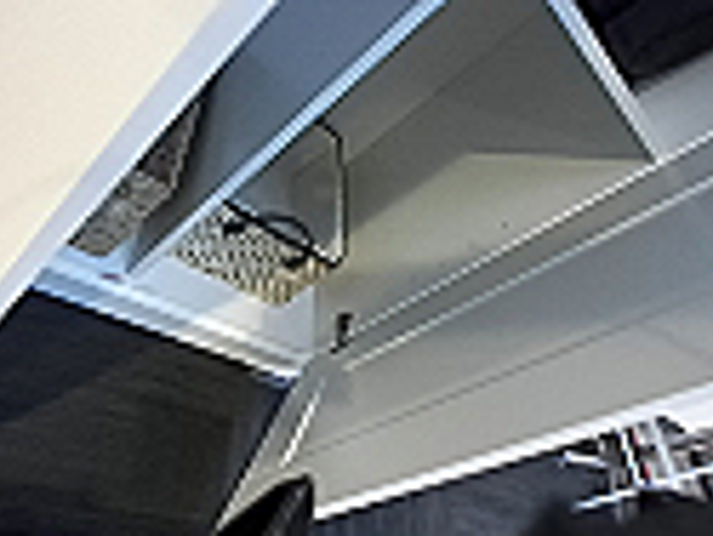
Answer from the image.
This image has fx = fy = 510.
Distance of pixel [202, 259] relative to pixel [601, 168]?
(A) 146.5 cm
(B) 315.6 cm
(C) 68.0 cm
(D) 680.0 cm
(C)
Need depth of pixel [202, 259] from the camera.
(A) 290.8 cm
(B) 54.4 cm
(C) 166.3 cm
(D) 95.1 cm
(D)
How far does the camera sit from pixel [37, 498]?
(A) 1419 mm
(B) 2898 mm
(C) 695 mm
(C)
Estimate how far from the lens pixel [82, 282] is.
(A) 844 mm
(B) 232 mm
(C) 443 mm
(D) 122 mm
(A)
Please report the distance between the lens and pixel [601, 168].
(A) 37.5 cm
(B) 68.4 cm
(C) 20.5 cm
(B)
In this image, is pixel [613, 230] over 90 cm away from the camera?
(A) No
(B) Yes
(A)
